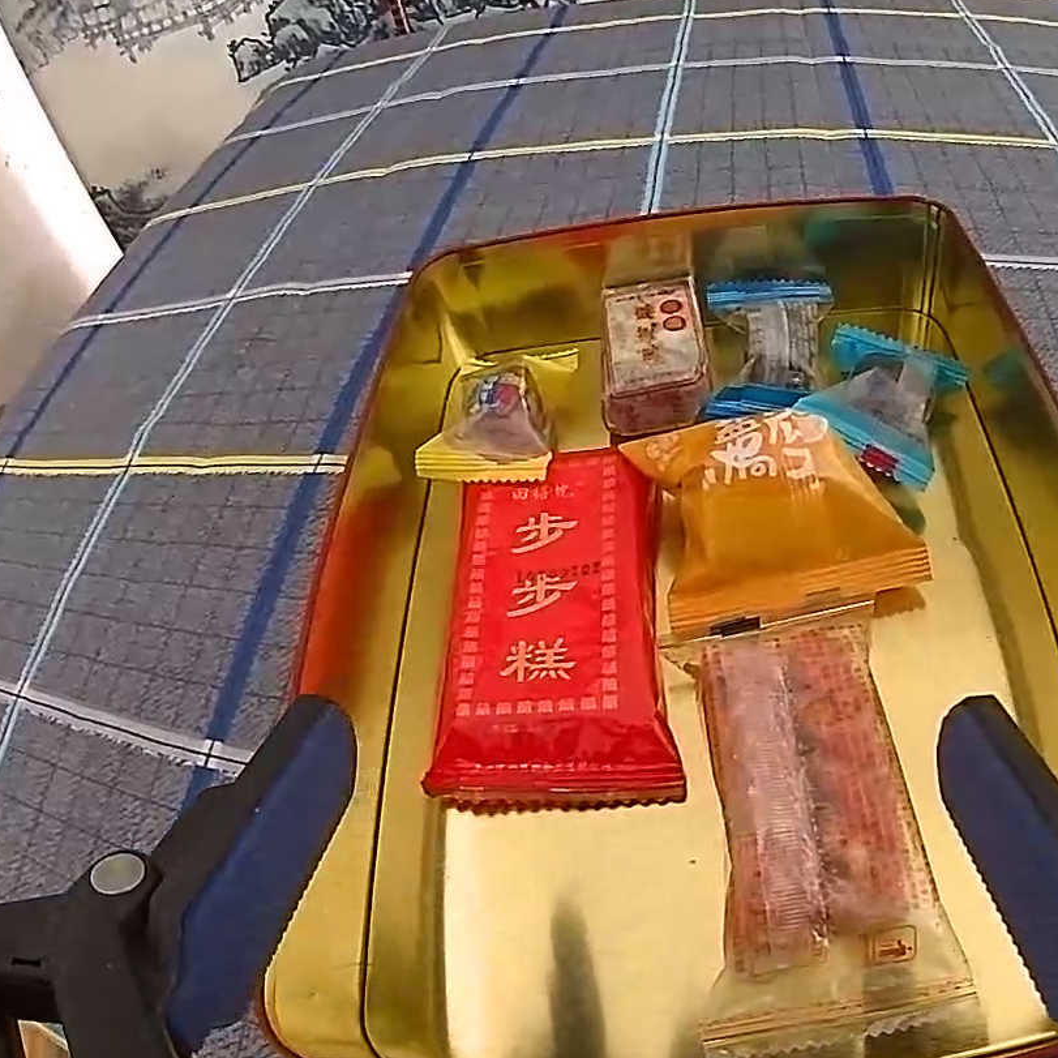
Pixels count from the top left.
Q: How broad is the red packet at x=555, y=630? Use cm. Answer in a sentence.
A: The red packet at x=555, y=630 measures 5.3 cm across.
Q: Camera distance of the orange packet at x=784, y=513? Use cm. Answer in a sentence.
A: Measured from the camera, the orange packet at x=784, y=513 is 19.6 cm away.
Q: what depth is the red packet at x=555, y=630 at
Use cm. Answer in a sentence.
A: Looking through the camera, the red packet at x=555, y=630 is about 19.9 cm away.
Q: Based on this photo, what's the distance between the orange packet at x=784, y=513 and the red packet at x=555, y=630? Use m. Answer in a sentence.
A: Measured point to point, the orange packet at x=784, y=513 and the red packet at x=555, y=630 are 0.064 m apart.
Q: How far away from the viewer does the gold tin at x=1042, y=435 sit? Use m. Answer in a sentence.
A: The gold tin at x=1042, y=435 sits 0.186 m from the camera.
